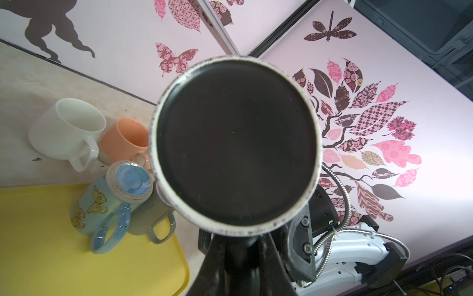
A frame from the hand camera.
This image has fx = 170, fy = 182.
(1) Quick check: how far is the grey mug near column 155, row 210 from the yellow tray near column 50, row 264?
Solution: It's about 5.8 in.
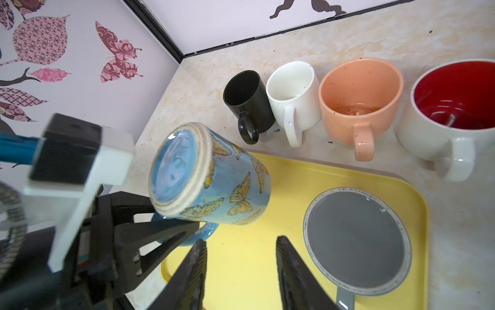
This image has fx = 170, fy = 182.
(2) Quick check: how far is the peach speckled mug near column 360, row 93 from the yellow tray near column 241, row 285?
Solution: It's about 13.3 in.
